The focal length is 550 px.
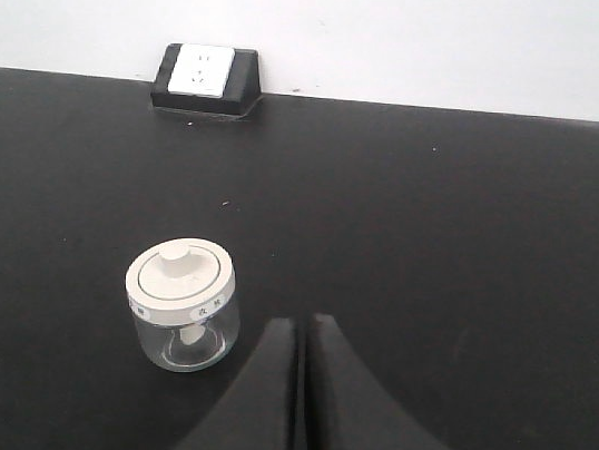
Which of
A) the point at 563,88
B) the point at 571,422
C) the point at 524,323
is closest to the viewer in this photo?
the point at 571,422

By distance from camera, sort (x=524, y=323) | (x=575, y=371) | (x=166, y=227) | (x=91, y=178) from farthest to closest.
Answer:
(x=91, y=178) → (x=166, y=227) → (x=524, y=323) → (x=575, y=371)

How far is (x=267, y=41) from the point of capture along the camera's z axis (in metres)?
0.821

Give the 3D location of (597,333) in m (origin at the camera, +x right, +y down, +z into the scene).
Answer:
(0.248, 0.090, 0.460)

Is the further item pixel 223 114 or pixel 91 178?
pixel 223 114

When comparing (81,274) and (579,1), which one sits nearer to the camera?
(81,274)

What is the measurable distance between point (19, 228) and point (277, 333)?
0.553 meters

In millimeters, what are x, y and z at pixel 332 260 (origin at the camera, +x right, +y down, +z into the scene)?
(33, 35, 543)

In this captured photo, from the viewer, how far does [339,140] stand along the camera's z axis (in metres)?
0.737

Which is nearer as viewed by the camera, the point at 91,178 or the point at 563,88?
the point at 91,178

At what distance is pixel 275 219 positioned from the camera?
1.964 ft

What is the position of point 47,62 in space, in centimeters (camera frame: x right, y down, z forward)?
(-43.7, -28.1, 95.2)

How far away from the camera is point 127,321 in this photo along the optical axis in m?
0.483

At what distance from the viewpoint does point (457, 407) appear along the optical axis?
0.407m

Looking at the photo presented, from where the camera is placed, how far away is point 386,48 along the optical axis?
779mm

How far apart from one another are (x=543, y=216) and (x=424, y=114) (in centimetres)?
26.4

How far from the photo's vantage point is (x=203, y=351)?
16.29 inches

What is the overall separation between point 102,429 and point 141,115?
52.7 cm

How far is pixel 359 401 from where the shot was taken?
8.4cm

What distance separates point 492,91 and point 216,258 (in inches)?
21.10

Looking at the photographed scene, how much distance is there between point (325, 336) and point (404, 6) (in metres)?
0.715

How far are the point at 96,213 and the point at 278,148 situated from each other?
0.245 m

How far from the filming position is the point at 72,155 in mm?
723
